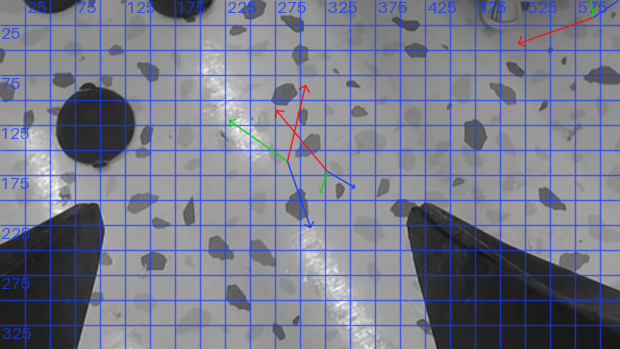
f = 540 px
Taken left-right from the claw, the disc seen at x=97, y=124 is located 0.107 meters to the left.
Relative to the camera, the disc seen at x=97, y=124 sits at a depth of 0.362 meters.
